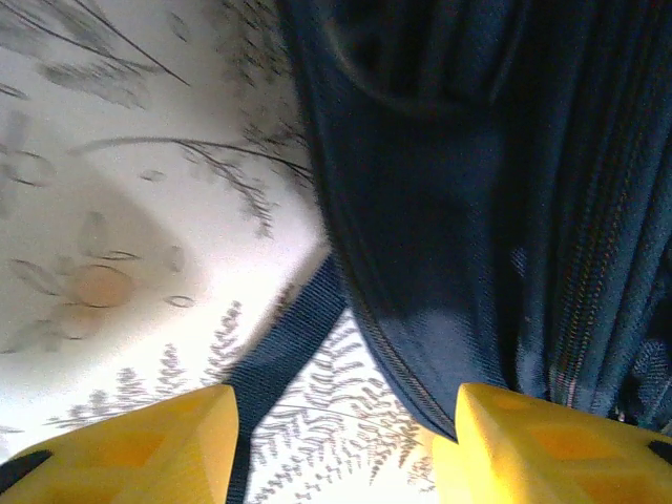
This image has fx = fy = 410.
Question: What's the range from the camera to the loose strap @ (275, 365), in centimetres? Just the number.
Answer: 13.7

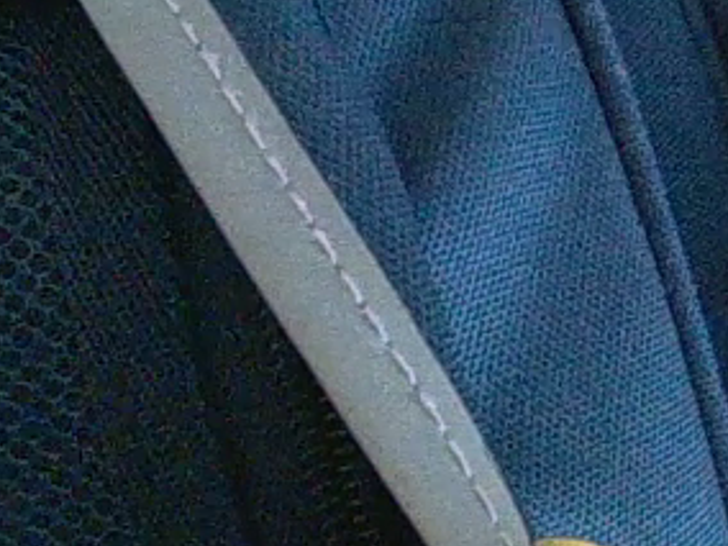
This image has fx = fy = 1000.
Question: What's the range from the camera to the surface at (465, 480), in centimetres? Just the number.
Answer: 7.4

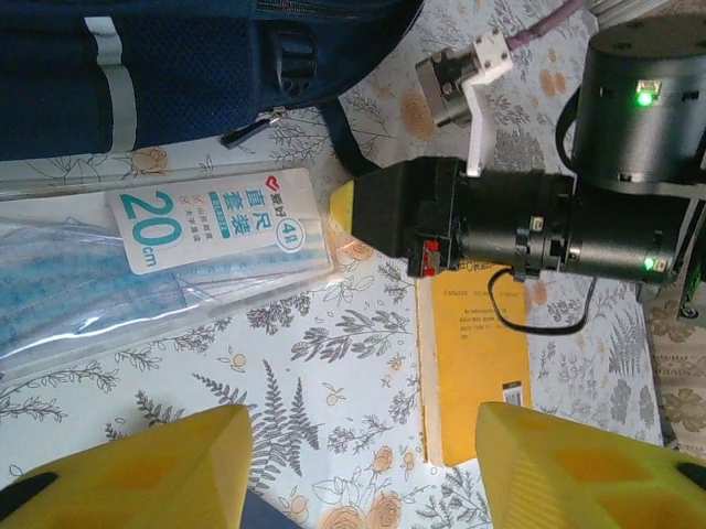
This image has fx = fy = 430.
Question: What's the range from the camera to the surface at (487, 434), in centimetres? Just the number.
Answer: 8.7

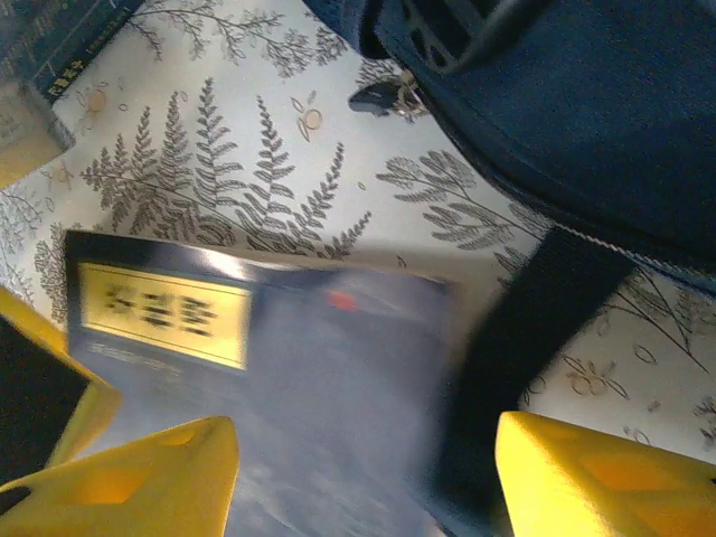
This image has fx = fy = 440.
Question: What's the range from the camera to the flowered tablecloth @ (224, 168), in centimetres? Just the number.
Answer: 18.2

